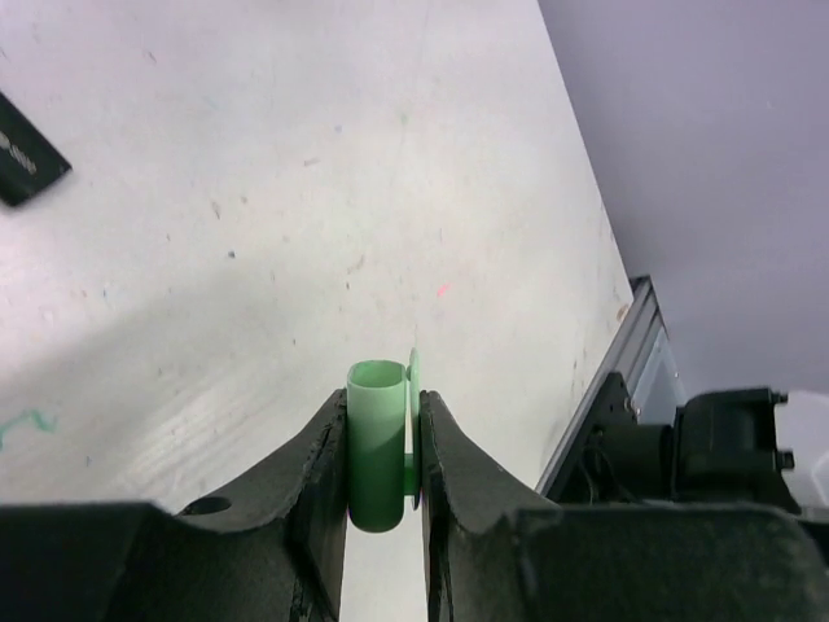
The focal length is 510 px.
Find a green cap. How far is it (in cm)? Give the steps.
Location: (376, 454)
Endpoints: (382, 360), (382, 531)
Size in the image = 531 − 360 = 171 px
Real size ≈ 4.2 cm
Depth = focal length × real size / size in the image = 510 × 4.2 / 171 = 12.5 cm
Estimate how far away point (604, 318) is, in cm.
53.9
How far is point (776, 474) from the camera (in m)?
0.315
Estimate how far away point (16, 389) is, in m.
0.157
